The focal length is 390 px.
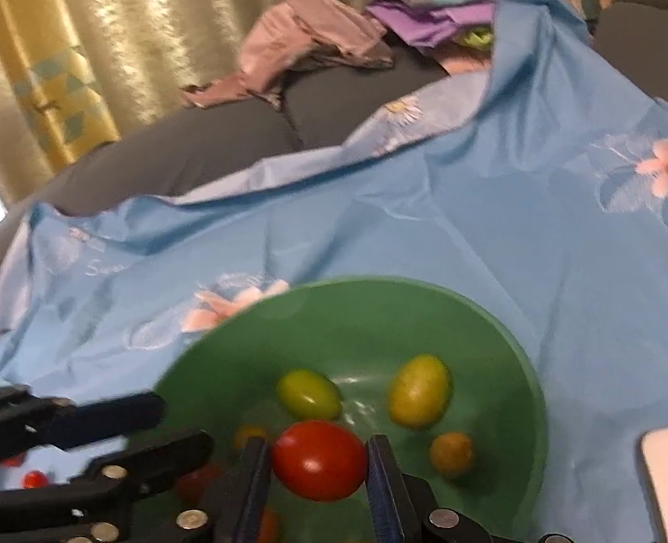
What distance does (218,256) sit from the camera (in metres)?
0.495

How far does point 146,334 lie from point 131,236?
283 millimetres

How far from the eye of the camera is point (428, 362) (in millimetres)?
215

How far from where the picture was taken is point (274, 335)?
246mm

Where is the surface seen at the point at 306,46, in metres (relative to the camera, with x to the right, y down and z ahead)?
(-0.039, -0.359, 0.535)

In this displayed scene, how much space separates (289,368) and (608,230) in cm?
36.9

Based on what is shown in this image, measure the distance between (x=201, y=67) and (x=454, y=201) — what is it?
82.7 cm

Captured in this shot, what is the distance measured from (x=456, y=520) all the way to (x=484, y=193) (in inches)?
17.91

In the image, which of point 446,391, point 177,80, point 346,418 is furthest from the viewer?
point 177,80

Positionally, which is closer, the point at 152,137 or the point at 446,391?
the point at 446,391

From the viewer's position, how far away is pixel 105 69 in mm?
836

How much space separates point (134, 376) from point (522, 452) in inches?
13.54

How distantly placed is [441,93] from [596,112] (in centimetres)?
24.1

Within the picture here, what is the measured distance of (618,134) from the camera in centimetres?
42.1

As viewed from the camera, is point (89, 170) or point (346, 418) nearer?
point (346, 418)

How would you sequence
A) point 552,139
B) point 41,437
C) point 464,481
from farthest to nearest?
1. point 552,139
2. point 464,481
3. point 41,437

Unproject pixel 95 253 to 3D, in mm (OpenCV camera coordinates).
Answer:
(-416, -50, 592)

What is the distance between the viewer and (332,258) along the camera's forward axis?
396 millimetres

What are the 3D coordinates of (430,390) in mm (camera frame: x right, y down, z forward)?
(55, 66, 206)

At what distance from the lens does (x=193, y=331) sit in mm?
320

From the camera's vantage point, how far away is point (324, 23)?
0.523m

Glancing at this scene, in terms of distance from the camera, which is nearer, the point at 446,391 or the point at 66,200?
the point at 446,391

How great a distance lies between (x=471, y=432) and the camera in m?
0.192
